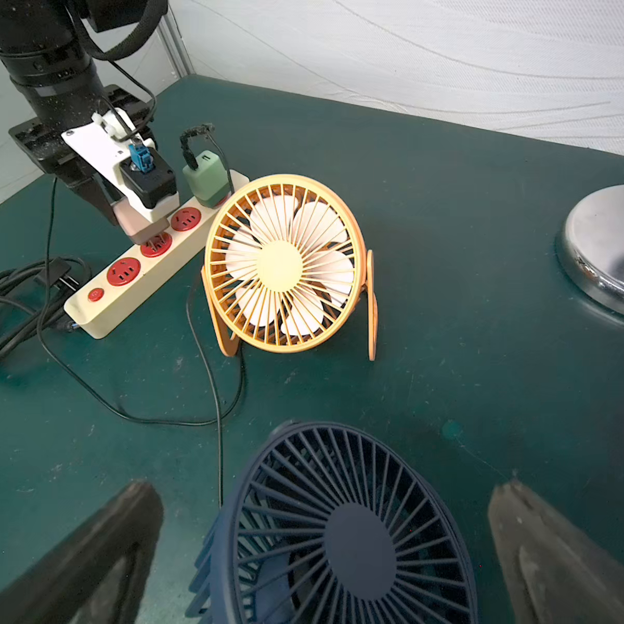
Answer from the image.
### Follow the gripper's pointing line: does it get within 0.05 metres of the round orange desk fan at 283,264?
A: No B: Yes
B

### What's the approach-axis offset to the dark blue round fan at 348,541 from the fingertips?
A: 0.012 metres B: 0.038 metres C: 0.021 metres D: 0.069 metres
B

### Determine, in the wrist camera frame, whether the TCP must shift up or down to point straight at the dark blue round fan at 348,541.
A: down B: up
A

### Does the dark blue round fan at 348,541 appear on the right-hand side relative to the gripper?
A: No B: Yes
B

